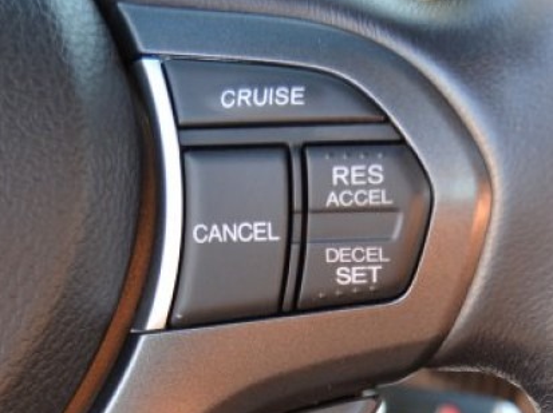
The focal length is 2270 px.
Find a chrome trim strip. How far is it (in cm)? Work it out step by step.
Pixel: (166, 194)
Edge pixels: (157, 60), (164, 328)
Size in the image = √((164 - 157)² + (328 - 60)²) = 268 px
Real size ≈ 4.8 cm
Depth = focal length × real size / size in the image = 2270 × 4.8 / 268 = 40.7 cm
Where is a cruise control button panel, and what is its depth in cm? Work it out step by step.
Pixel: (285, 194)
Edge pixels: (147, 71), (403, 293)
Size in the image = √((403 - 147)² + (293 - 71)²) = 339 px
Real size ≈ 6.0 cm
Depth = focal length × real size / size in the image = 2270 × 6.0 / 339 = 40.2 cm
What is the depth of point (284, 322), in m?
0.405
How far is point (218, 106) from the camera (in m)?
0.403
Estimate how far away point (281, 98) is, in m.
0.404
